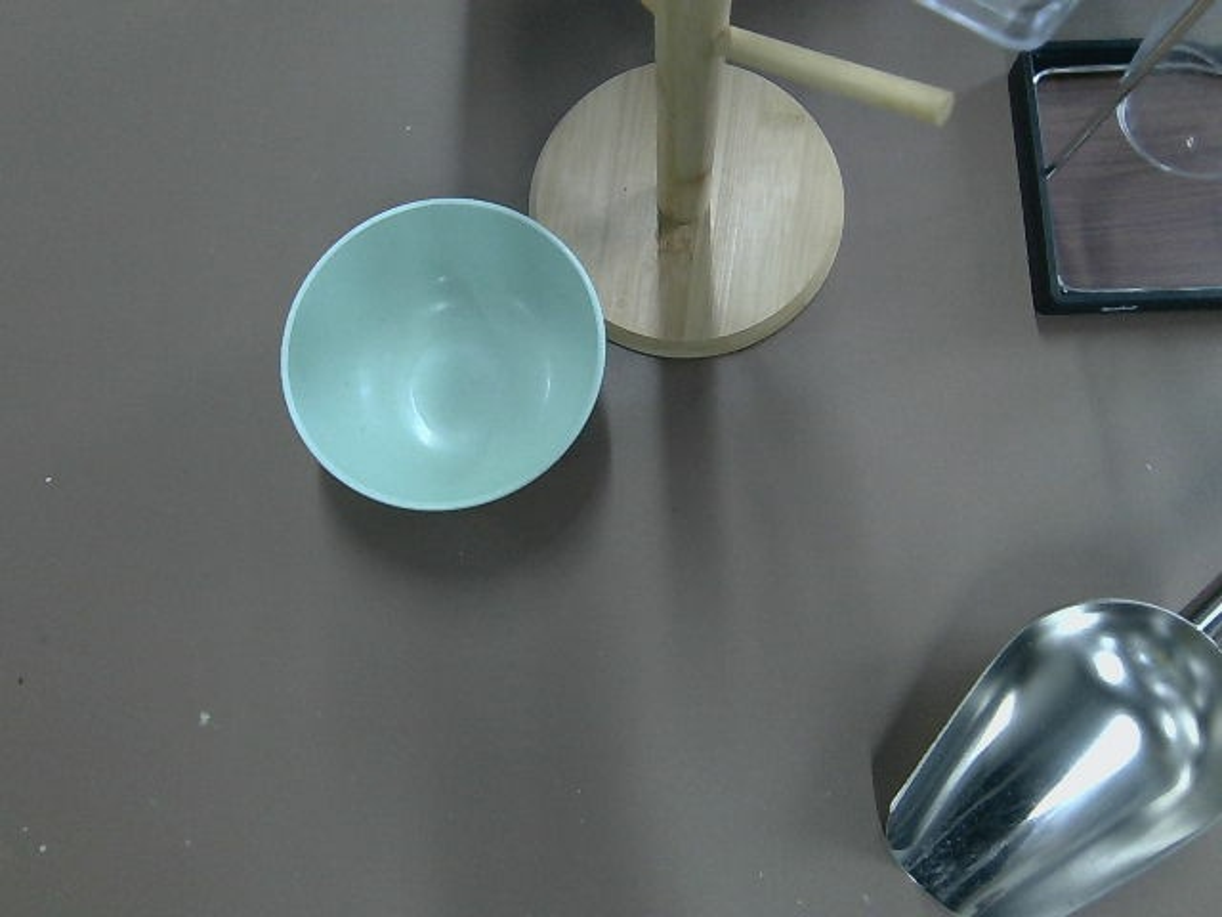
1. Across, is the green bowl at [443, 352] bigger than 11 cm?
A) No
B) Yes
B) Yes
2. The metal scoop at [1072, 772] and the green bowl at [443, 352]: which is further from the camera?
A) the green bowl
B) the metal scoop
A) the green bowl
